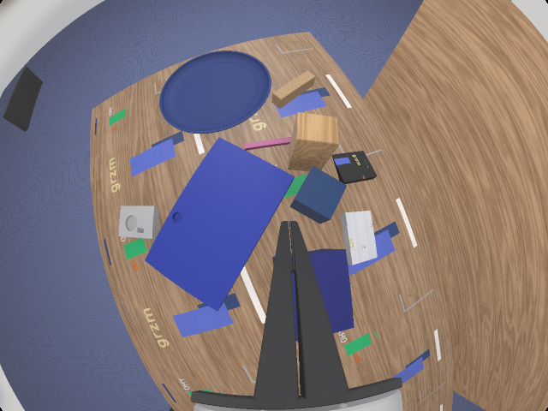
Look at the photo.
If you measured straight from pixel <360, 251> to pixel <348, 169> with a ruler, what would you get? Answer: 4.6 inches
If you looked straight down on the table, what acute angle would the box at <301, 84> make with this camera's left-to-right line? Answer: 45 deg
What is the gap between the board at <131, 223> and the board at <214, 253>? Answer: 0.2 inches
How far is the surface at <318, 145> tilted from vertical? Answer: 1 deg
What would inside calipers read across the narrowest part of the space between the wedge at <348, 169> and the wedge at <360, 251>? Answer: 1.7 inches
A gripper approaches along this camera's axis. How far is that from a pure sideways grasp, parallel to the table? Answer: 79 deg
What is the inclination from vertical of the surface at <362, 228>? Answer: 70 deg
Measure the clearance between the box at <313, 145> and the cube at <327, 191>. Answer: 0.4 inches
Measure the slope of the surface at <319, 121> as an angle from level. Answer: 0 deg
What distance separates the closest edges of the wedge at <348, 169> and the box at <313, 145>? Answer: 0.8 inches
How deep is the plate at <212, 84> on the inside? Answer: 0.5 inches
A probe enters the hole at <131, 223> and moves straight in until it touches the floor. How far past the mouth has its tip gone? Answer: 0.2 inches
